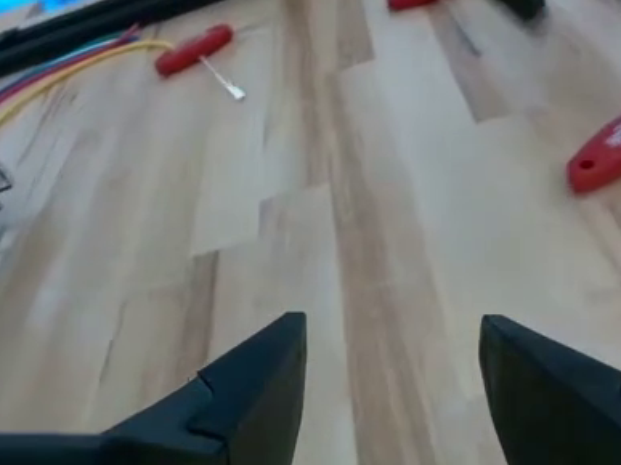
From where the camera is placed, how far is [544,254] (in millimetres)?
225

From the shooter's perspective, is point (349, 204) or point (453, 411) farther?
point (349, 204)

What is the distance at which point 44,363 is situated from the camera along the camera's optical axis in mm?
286

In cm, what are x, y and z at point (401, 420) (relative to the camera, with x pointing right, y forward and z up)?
(3.6, 19.7, -7.3)

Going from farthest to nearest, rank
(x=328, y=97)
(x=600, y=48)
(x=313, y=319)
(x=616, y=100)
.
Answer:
(x=328, y=97)
(x=600, y=48)
(x=616, y=100)
(x=313, y=319)

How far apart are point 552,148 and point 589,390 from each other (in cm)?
22.9

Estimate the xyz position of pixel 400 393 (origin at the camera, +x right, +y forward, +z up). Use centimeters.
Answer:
(3.6, 20.5, -6.5)

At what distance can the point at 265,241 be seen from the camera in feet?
0.960

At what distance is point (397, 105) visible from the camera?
33.8cm

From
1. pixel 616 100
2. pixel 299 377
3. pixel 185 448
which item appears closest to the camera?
pixel 185 448

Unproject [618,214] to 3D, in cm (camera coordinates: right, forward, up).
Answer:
(14.0, 22.6, 0.8)

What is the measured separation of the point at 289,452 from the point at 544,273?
0.552ft

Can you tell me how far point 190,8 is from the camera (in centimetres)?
57.0

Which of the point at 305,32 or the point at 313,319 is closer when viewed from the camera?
the point at 313,319

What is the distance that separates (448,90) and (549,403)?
0.288 metres

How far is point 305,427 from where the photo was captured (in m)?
0.209

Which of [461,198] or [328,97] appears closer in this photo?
[461,198]

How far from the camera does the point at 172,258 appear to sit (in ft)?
1.012

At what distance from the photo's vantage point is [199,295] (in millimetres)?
280

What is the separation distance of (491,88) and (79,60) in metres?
0.446

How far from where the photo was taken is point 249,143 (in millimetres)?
364

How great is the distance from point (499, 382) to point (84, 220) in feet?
1.102

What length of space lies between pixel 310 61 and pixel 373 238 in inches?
8.04
